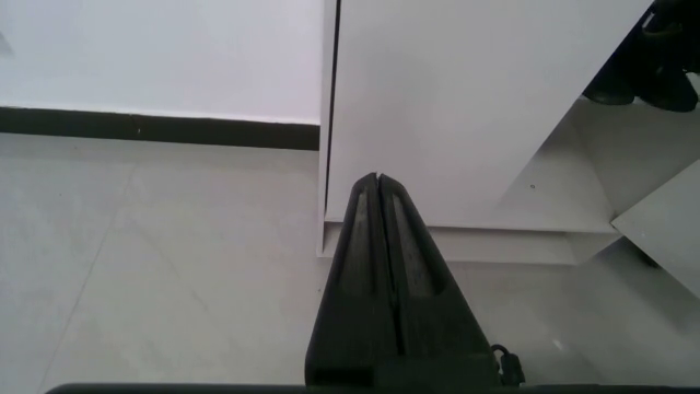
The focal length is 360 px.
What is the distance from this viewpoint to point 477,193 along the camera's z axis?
427mm

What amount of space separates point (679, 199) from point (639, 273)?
0.28 metres

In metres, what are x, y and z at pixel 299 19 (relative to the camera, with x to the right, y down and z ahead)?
(-0.067, -0.254, 0.494)

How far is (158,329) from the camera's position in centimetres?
48.9

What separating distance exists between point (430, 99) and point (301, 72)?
1.014 ft

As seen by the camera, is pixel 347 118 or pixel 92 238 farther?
pixel 92 238

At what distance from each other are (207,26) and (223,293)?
1.271 ft

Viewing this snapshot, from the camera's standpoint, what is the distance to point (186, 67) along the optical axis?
1.802 ft

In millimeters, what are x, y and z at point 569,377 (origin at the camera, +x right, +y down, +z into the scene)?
(326, 258, 510)

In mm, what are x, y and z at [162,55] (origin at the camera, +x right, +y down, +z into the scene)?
(-279, -220, 533)

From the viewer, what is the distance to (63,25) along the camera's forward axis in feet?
1.63

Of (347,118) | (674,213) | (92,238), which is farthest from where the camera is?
(92,238)

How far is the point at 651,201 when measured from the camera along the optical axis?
1.437ft

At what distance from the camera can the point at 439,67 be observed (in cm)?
28.6

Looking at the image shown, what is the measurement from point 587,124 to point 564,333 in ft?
1.11

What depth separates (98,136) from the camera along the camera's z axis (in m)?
0.64

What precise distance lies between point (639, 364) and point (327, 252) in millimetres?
507

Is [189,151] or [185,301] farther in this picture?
[189,151]

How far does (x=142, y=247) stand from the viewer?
0.55 meters

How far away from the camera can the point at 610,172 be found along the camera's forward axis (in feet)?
1.70

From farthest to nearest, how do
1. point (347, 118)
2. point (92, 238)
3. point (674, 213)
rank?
point (92, 238), point (674, 213), point (347, 118)

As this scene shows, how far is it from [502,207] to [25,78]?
767 millimetres
